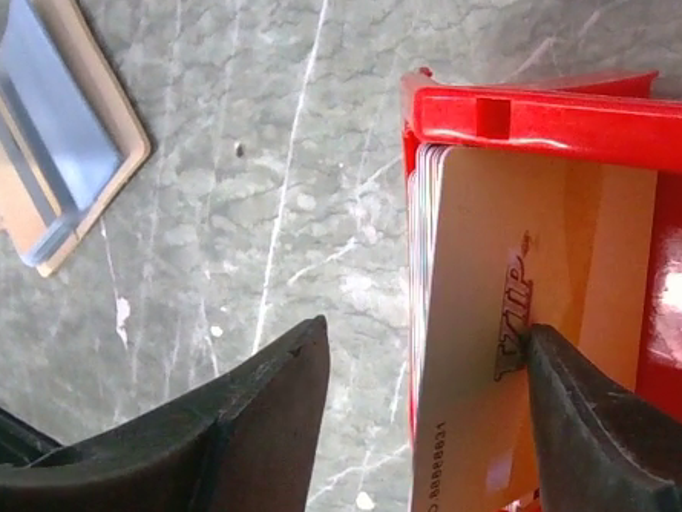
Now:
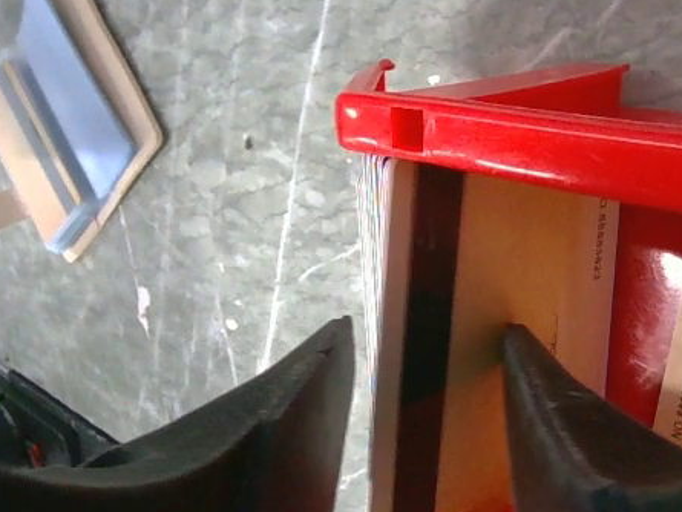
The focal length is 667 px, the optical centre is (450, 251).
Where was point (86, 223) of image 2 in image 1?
[65, 235]
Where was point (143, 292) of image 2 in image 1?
[122, 303]
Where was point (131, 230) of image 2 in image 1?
[112, 242]
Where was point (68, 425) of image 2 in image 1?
[33, 447]
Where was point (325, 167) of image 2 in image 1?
[317, 172]
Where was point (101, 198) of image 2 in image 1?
[83, 210]
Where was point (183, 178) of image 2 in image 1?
[170, 187]
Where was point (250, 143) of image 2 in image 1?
[241, 151]
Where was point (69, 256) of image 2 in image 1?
[44, 271]
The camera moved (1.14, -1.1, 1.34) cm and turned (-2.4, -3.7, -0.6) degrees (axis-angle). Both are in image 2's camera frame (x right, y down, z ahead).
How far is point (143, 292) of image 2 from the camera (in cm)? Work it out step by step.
Match in image 1: (122, 303)
Lens distortion: small
Without the rotation = (122, 303) rotated by (2.4, 3.7, 0.6) degrees = (174, 271)
Disparity in x = 174 − 143 = 31 px
Pixels from centre = 174 − 450 = -276 px
Depth = (focal length × move right − pixels from centre × move ahead) ÷ disparity = (667 × 1.14 − (-276) × 1.34) ÷ 31 = (760.38 − (-369.84)) ÷ 31 = 1130.22 ÷ 31 = 36.5 cm
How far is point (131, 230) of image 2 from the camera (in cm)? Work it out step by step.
Match in image 1: (112, 242)
Lens distortion: small
Without the rotation = (112, 242) rotated by (2.4, 3.7, 0.6) degrees = (164, 211)
Disparity in x = 164 − 131 = 33 px
Pixels from centre = 164 − 450 = -286 px
Depth = (focal length × move right − pixels from centre × move ahead) ÷ disparity = (667 × 1.14 − (-286) × 1.34) ÷ 33 = (760.38 − (-383.24)) ÷ 33 = 1143.62 ÷ 33 = 34.7 cm
